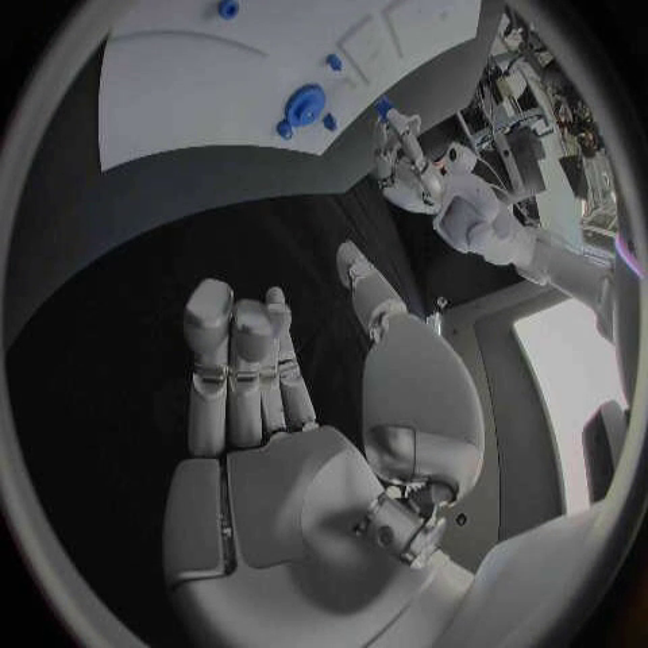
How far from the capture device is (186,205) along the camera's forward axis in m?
0.227

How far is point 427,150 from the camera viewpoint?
40.04 inches

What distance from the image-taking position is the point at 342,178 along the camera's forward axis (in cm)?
60.1

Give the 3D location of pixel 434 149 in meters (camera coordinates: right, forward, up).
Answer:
(0.887, 0.989, 1.077)

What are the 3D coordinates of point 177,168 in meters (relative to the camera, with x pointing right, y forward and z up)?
(-0.176, 0.154, 0.155)

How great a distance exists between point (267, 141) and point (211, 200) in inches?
5.19

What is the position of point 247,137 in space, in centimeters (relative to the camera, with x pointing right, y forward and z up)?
(-9.8, 18.9, 20.6)

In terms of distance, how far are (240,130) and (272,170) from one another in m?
0.148

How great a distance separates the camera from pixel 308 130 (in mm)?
248

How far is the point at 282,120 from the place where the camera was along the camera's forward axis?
0.641ft

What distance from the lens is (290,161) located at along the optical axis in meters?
0.320

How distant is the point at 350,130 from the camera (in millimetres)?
315

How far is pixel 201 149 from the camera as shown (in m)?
0.158

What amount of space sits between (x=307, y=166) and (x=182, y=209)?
292mm

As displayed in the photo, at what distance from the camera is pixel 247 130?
0.178 metres
